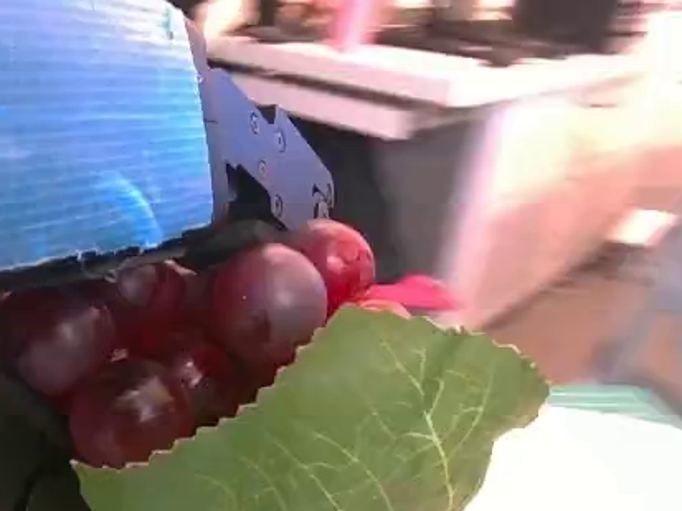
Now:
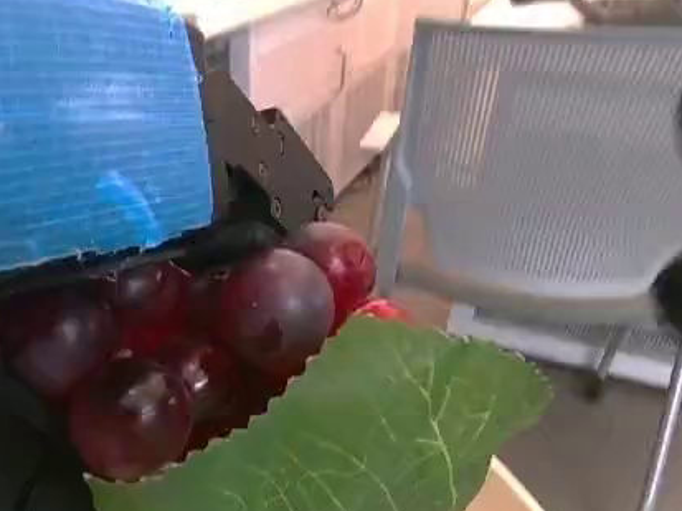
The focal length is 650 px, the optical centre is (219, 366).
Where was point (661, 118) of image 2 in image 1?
out of view
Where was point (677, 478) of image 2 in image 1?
out of view
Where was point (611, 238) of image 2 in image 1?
out of view
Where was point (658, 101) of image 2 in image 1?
out of view
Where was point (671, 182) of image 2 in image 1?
out of view
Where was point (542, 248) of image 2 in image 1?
out of view
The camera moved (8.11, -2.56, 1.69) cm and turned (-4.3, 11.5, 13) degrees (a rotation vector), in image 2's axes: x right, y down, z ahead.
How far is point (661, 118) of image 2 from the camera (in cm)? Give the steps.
Match in image 1: out of view, so can't triangulate
Estimated depth ≈ 84.2 cm
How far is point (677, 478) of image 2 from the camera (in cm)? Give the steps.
Match in image 1: out of view, so can't triangulate
Estimated depth ≈ 118.9 cm
